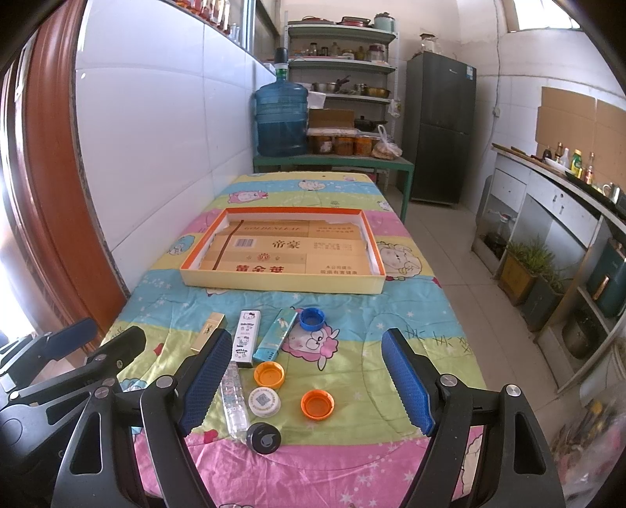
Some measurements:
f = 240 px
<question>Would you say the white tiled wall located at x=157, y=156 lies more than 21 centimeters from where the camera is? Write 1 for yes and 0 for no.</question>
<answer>1</answer>
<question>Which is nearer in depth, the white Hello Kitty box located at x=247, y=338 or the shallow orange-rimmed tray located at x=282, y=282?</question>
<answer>the white Hello Kitty box</answer>
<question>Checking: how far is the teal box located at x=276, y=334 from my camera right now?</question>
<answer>26.7 centimeters</answer>
